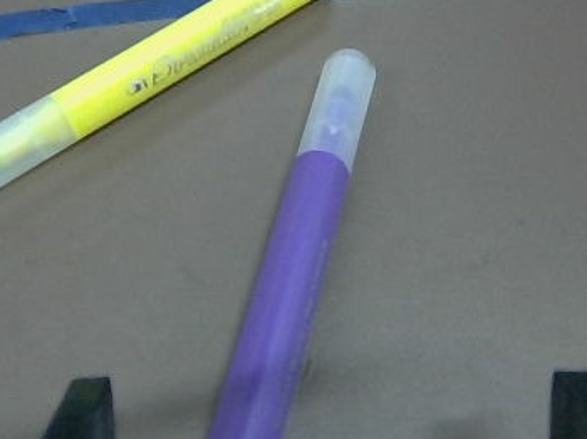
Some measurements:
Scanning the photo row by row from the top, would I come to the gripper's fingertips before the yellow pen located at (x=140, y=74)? No.
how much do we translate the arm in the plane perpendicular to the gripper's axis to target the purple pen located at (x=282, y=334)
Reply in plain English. You'd go 0.9 cm to the left and 0.6 cm up.
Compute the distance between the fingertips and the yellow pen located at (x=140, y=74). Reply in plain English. It measures 10.0 cm.
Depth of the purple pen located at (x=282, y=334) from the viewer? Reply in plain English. The camera is 17.9 cm from the purple pen located at (x=282, y=334).
